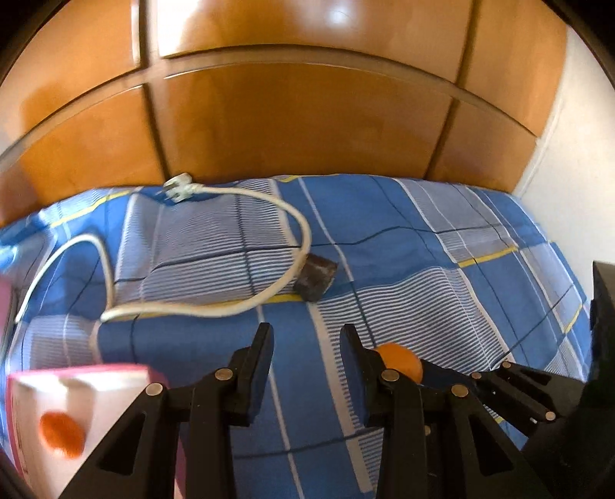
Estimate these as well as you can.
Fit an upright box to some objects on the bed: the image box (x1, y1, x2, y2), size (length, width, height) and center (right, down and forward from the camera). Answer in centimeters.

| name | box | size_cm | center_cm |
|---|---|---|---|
| white cable with plug | [15, 174, 311, 323] | [39.6, 17.7, 2.7] | [-19.9, -2.0, 16.4] |

